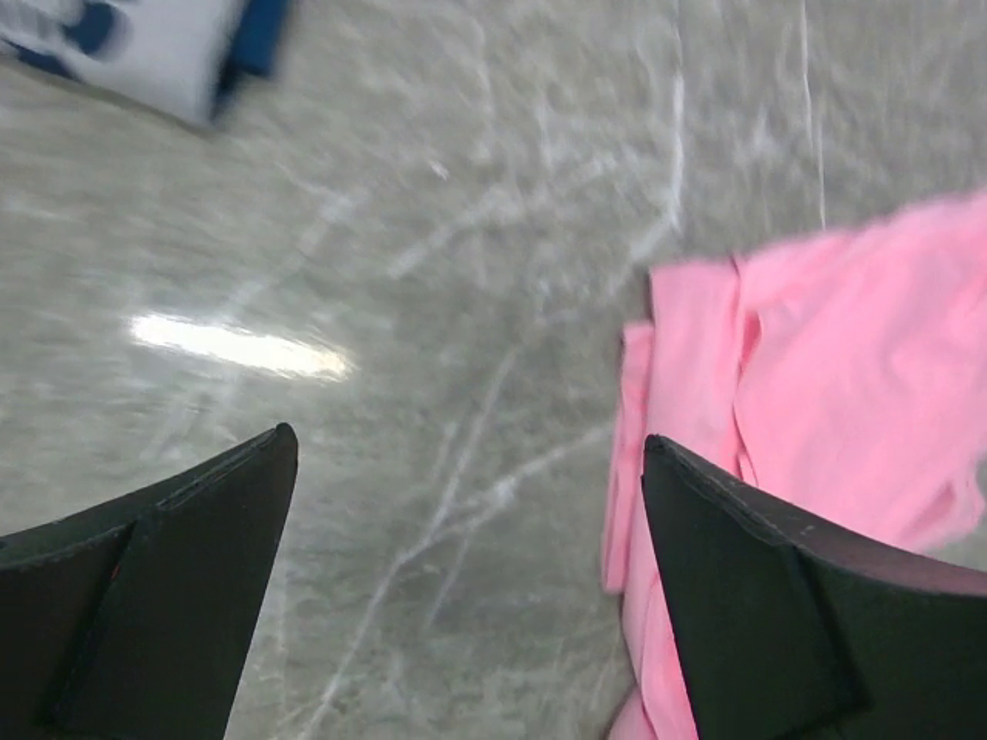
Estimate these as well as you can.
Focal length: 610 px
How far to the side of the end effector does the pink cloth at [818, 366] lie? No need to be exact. 20 cm right.
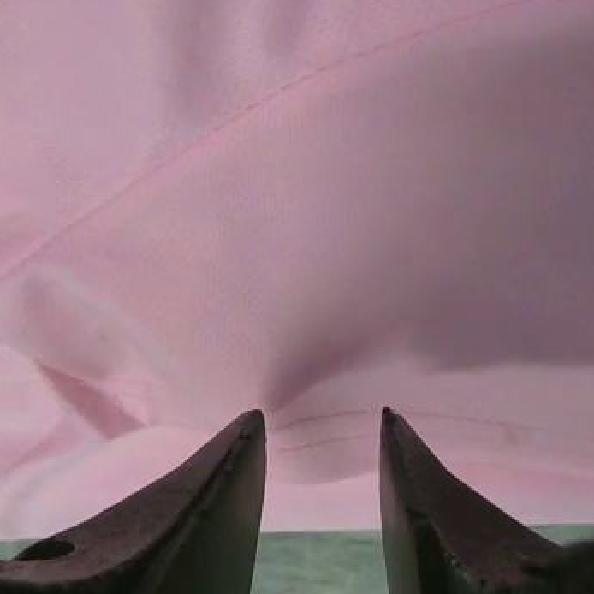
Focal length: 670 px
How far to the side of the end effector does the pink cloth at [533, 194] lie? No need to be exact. 4 cm right.
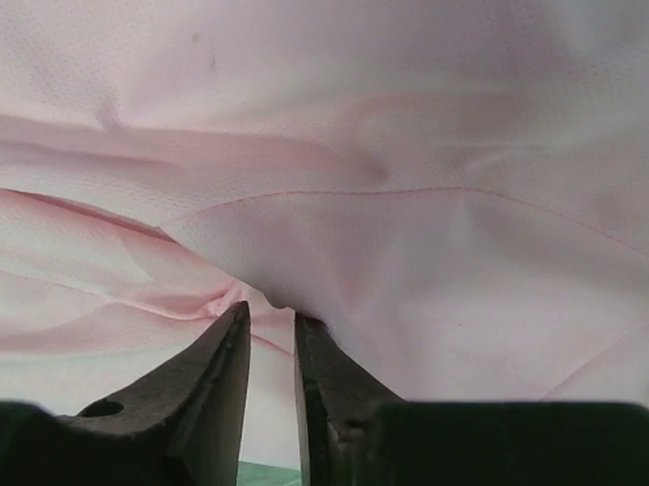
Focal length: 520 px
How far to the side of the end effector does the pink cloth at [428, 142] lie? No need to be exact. 5 cm right.
